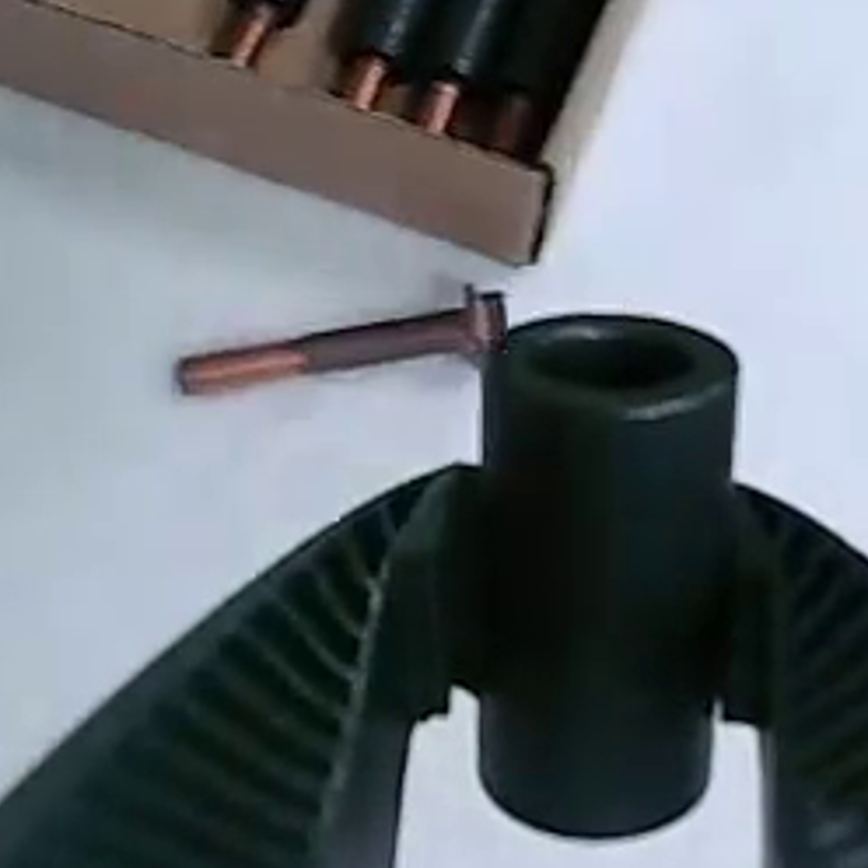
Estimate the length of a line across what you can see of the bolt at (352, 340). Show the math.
Physical span ≈ 7.3 cm
Opposite edges: (178, 362), (504, 321)
Span in pixels = √((504 - 178)² + (362 - 321)²) = 329 px
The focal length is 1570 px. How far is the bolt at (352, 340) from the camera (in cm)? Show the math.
Distance = focal length · physical span / span in pixels = 1570 · 7.3 / 329 = 34.8 cm
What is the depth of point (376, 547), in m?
0.123
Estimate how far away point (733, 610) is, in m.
0.131
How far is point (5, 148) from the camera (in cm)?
37.3
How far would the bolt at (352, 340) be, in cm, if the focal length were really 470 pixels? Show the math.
Distance = focal length · physical span / span in pixels = 470 · 7.3 / 329 = 10.4 cm
